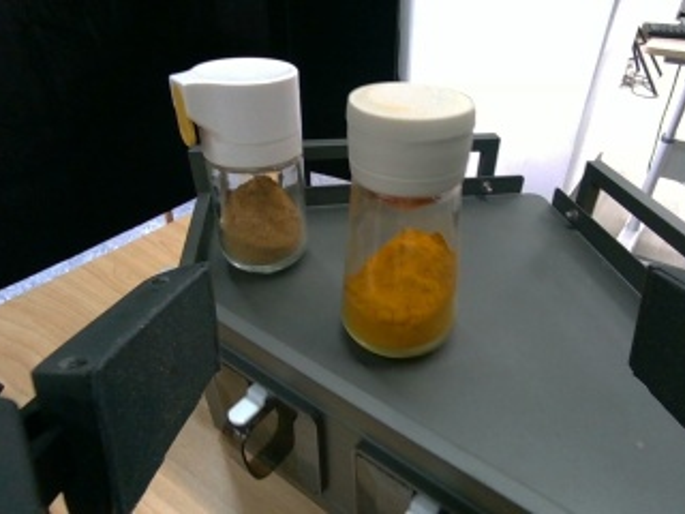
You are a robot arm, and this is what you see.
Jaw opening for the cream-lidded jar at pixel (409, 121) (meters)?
Around 0.052m across.
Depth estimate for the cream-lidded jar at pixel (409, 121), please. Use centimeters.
18.6cm or so.
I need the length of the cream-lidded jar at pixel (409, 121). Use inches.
Roughly 5.2in at its longest.
